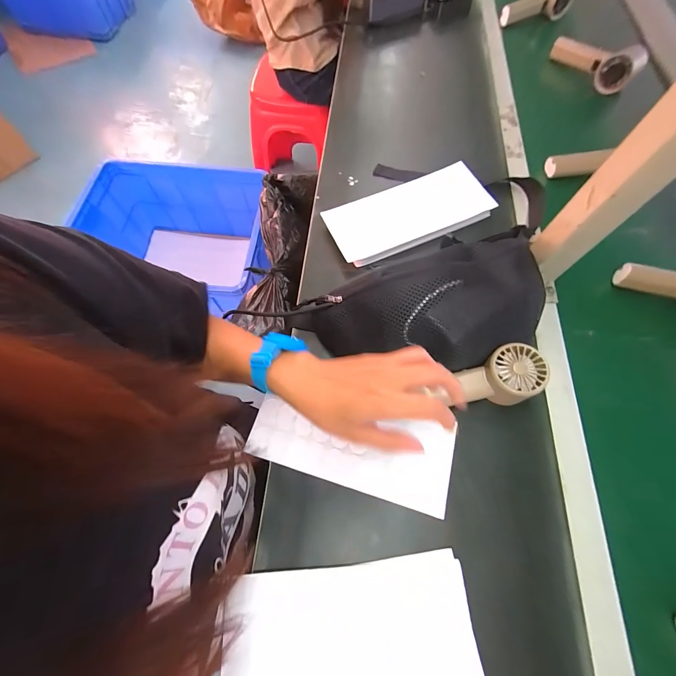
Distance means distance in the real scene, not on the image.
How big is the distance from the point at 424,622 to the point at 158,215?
141.2cm

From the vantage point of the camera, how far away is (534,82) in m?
0.67

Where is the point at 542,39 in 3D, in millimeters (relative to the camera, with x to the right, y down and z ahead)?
(462, -673, 695)

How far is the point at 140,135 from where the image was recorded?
155.1cm

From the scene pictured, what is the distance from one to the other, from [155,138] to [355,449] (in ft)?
6.20

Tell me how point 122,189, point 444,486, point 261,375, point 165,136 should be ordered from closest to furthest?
1. point 261,375
2. point 444,486
3. point 122,189
4. point 165,136

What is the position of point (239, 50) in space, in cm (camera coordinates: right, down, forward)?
(-56.6, -164.8, 176.7)

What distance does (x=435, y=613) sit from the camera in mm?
300

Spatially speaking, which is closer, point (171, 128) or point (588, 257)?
point (588, 257)

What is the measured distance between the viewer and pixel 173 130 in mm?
1534

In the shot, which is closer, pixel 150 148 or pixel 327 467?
pixel 327 467

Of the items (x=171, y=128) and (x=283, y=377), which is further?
(x=171, y=128)

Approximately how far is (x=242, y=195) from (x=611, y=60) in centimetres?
101.0

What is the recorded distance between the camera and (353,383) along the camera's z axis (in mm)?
250

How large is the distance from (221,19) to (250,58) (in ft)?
0.68

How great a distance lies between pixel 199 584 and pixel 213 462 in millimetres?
82

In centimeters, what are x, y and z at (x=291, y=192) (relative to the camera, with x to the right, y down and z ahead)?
(-10.6, -33.3, 70.6)

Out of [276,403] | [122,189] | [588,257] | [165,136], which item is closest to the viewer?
[276,403]

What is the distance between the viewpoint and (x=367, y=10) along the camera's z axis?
2.194ft

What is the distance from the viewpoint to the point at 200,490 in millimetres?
232

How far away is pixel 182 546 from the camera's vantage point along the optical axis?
0.721ft

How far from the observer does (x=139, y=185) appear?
3.623 feet

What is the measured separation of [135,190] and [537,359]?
1357 millimetres
